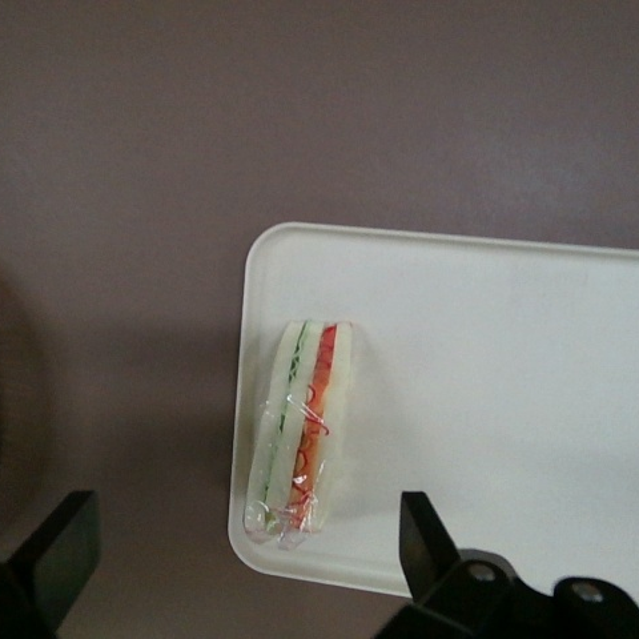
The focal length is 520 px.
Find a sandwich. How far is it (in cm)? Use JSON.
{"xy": [300, 426], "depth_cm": 35.0}
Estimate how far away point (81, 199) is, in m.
0.390
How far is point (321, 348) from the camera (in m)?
0.363
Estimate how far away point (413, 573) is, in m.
0.117
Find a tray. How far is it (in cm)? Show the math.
Location: (515, 401)
Edge pixels: (478, 549), (503, 241)
Span in pixels = sqrt((503 - 478)^2 + (549 - 241)^2) = 309 px
Real span ≈ 22.3 cm
Distance from the camera = focal length * real span / span in pixels = 520 * 22.3 / 309 = 37.5 cm
